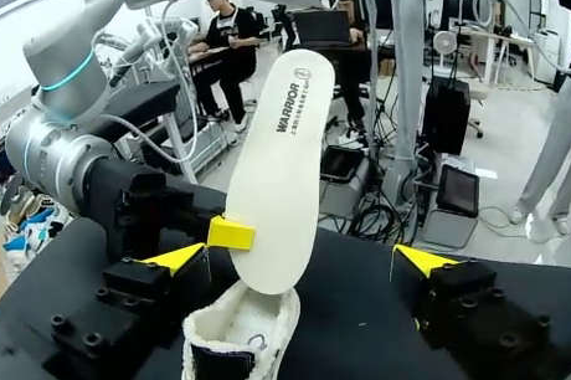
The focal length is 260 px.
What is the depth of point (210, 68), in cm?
221.6
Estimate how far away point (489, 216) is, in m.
1.222
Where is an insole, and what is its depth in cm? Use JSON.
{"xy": [272, 194], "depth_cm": 23.1}
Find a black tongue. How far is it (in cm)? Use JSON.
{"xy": [220, 373], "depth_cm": 14.6}
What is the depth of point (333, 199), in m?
1.183
